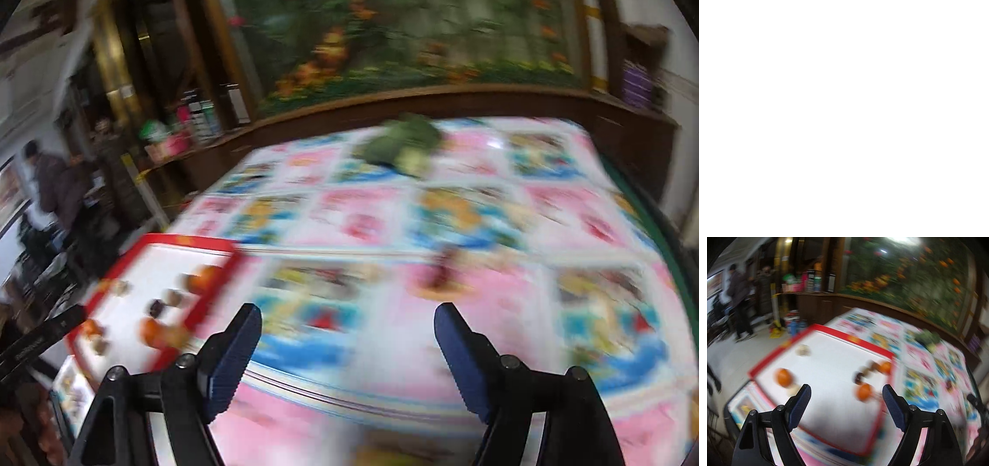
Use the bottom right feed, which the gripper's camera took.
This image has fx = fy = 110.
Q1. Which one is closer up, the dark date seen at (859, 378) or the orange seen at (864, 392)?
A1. The orange is nearer the lens.

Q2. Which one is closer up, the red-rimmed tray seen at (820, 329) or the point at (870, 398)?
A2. The point at (870, 398) is nearer the lens.

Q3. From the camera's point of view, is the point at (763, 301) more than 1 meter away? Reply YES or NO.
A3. YES

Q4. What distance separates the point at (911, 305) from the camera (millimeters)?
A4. 1021 millimeters from the camera.

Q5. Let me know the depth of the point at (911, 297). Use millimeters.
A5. It's roughly 977 millimeters from the lens.

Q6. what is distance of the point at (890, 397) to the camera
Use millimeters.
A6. Somewhere near 89 millimeters.

